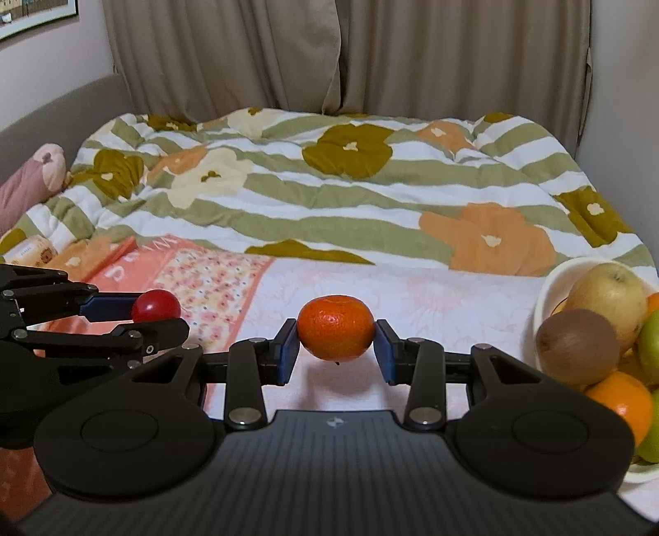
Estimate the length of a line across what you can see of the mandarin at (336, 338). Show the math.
Real size: about 3.1 cm
Edge pixels: (336, 295), (336, 363)
Size in pixels = 363 - 295 = 68 px
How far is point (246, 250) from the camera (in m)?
0.571
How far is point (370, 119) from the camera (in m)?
1.053
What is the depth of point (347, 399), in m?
0.173
